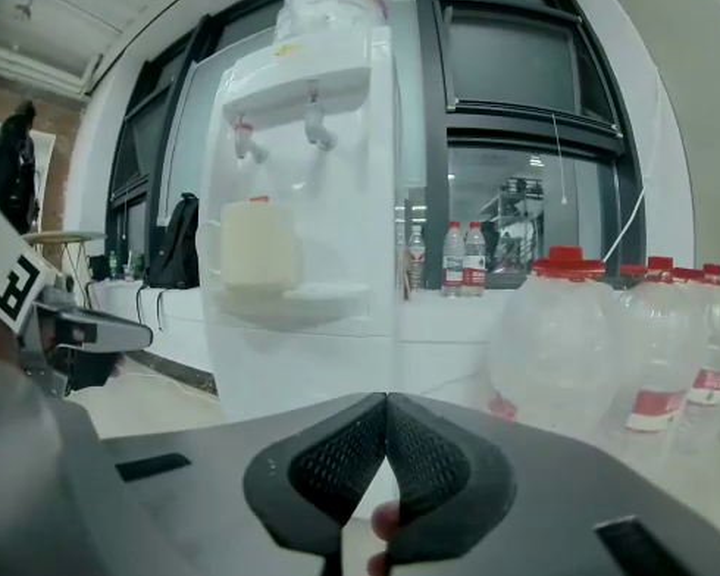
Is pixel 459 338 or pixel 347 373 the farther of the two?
pixel 459 338

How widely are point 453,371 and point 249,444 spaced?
560mm

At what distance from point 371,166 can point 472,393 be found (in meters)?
0.572

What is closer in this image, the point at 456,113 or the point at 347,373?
the point at 347,373

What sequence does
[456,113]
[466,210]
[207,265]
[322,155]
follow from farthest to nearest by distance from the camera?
1. [466,210]
2. [456,113]
3. [207,265]
4. [322,155]

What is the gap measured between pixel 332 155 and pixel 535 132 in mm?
904

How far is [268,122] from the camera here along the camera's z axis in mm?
290

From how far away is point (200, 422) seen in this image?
0.590m

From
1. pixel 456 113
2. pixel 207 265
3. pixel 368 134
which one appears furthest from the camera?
pixel 456 113

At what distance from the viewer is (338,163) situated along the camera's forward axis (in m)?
0.272

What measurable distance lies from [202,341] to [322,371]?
0.701 metres

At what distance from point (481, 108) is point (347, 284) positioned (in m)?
0.924

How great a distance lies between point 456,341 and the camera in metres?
0.507

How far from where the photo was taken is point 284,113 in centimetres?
27.9

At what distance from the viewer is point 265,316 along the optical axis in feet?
0.932

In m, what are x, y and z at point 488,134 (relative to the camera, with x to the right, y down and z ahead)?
(0.501, -0.621, 0.690)

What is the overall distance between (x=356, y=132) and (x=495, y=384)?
1.567ft

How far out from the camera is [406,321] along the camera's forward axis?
533 mm

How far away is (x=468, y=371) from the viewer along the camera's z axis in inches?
19.94

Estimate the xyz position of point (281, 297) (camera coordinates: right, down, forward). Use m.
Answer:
(-0.088, 0.011, 0.244)

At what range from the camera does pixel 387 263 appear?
0.247m

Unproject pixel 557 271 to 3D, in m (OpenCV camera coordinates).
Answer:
(0.290, -0.024, 0.253)

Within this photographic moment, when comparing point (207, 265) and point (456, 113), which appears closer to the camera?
point (207, 265)
